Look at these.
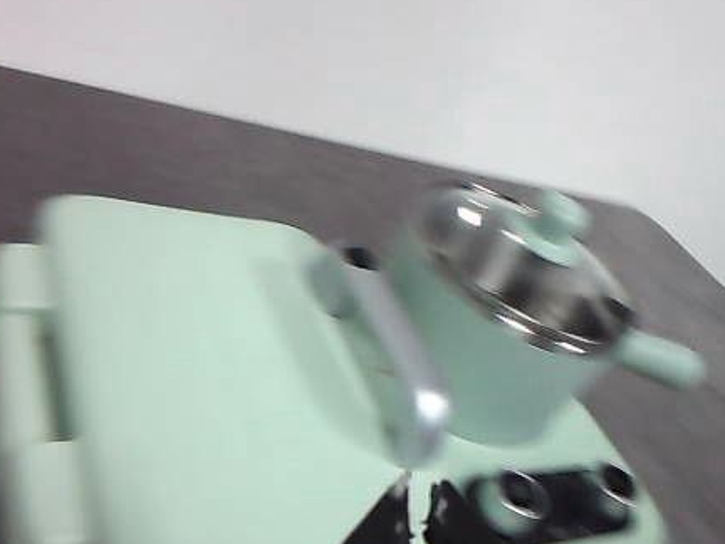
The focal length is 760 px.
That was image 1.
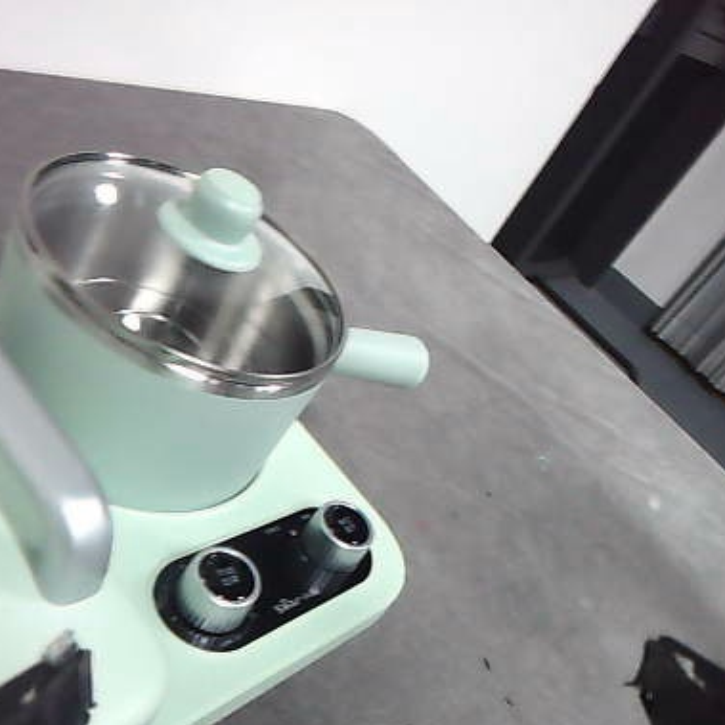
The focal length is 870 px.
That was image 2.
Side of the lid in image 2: left.
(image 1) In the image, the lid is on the right.
